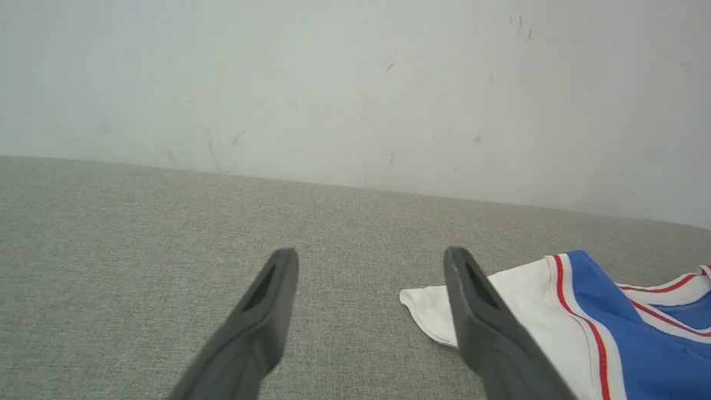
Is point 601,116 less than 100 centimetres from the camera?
yes
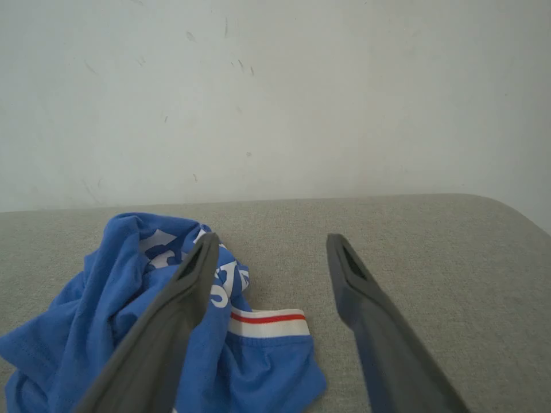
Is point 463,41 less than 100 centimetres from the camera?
yes
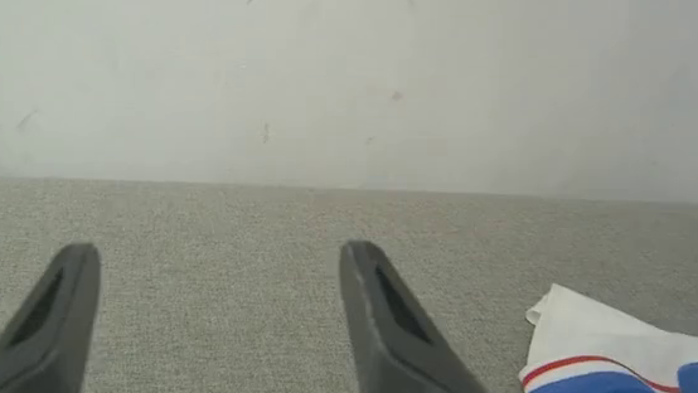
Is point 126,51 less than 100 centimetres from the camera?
yes
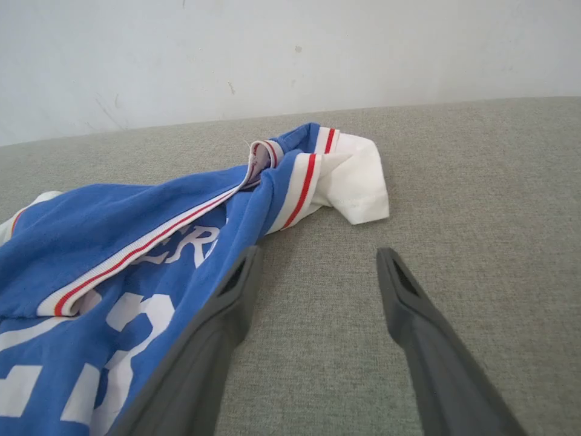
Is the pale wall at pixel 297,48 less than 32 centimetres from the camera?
no
